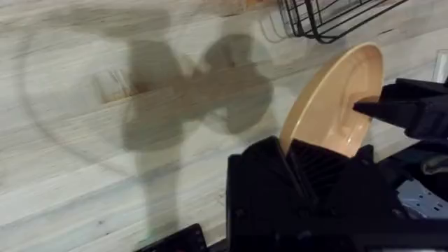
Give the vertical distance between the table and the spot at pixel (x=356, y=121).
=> 27.7 centimeters
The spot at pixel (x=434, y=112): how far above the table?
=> 30.9 centimeters
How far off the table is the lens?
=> 44.7 centimeters
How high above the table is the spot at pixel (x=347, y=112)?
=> 27.6 centimeters
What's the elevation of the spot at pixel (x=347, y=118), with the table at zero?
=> 27.6 centimeters
